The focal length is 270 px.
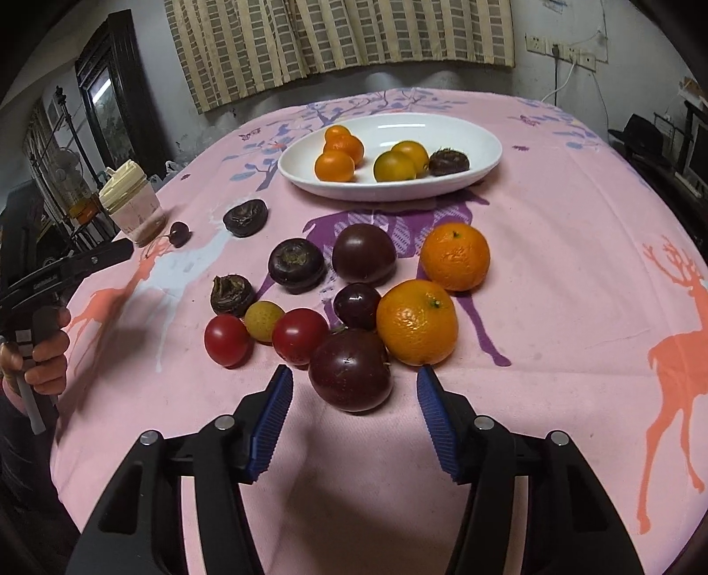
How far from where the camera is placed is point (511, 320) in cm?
14.2

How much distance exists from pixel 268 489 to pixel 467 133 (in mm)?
409

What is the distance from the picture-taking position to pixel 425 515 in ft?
0.291

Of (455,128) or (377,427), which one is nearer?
(377,427)

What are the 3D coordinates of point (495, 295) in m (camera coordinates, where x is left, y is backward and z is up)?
(-0.088, -0.155, 0.004)

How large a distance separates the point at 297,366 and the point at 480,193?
0.706ft

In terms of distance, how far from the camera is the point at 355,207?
0.768 feet

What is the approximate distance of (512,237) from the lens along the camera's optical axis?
18.1 cm

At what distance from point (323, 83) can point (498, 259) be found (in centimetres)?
117.3

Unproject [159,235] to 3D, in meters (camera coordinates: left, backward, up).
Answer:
(0.287, -0.316, 0.097)

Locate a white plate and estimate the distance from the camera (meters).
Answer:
(482, 133), 0.264 meters

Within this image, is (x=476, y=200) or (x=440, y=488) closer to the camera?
(x=440, y=488)

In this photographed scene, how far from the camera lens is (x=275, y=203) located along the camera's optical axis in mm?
275

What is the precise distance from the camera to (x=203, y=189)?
0.372 m

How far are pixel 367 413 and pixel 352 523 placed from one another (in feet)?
0.185

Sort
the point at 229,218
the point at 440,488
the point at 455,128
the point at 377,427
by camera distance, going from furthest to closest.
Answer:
the point at 455,128, the point at 229,218, the point at 377,427, the point at 440,488

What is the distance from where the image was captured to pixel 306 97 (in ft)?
3.092

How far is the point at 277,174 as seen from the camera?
0.322 meters
